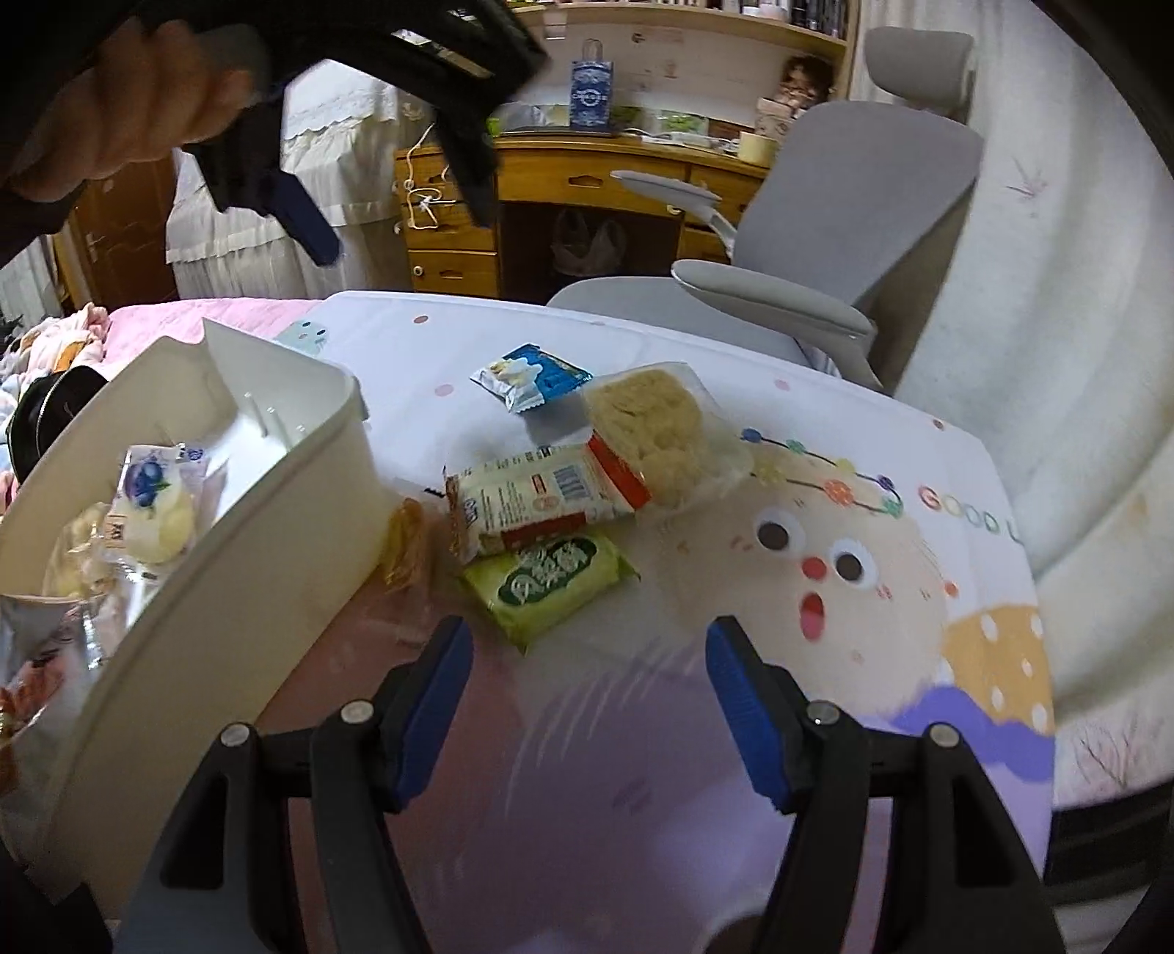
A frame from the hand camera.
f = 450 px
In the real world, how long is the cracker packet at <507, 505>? 8.1 cm
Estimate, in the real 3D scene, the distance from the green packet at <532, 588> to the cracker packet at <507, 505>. 3.7 cm
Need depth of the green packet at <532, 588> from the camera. 17.0 cm
